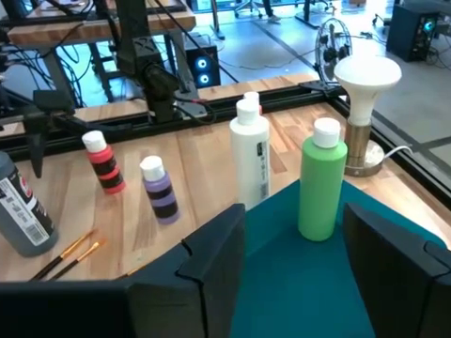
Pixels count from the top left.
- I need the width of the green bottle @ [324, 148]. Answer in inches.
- I'd put it at 1.9 in.
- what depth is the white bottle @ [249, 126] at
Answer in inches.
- The camera is 14.6 in from the white bottle @ [249, 126].
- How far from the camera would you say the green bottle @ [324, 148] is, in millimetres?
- I'd say 326 mm.
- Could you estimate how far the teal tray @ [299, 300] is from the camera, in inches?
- Looks like 13.4 in.
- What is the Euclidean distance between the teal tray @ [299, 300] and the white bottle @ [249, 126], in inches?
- Around 8.2 in.
